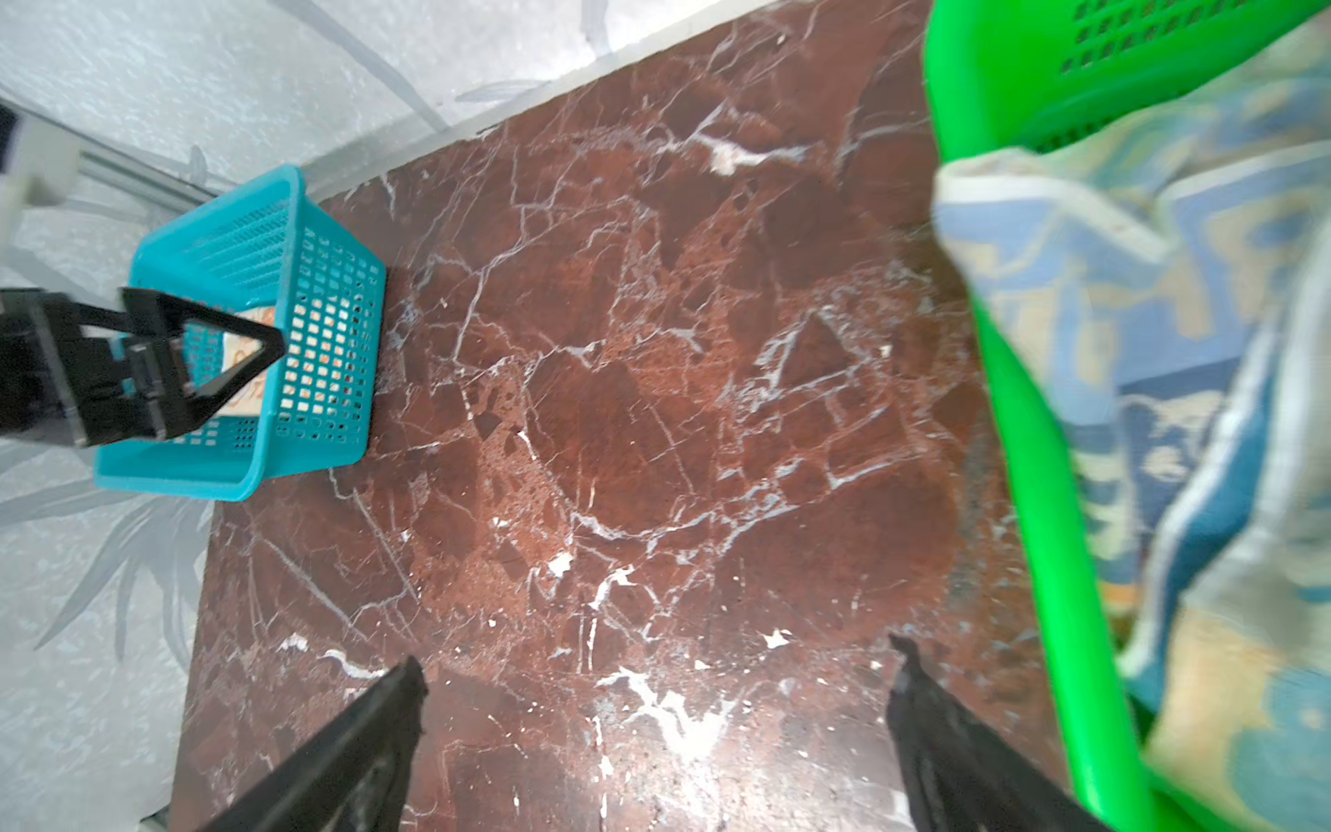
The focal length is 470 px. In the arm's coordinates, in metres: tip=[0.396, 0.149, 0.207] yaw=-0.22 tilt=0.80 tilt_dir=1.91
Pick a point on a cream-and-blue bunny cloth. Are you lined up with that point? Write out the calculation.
Cream-and-blue bunny cloth: pixel (1139, 249)
Where the gripper would land if lowered straight down: (809, 573)
Error right in the image ~ 0.122 m
Error up in the image ~ 0.107 m
Image right, in the arm's axes = (cos(yaw), sin(yaw)) = (cos(-0.22), sin(-0.22)) = (0.976, -0.218)
Image up, in the arm's axes = (-sin(yaw), cos(yaw)) = (0.218, 0.976)
Move = error right * image right + error up * image up = 0.122 * (0.976, -0.218) + 0.107 * (0.218, 0.976) = (0.142, 0.078) m
Target = tip + move = (0.396, 0.149) + (0.142, 0.078) = (0.538, 0.227) m
Distance to move = sqrt(0.142**2 + 0.078**2) = 0.162 m
Lined up (within 0.02 m)? 0.162 >= 0.02, so no
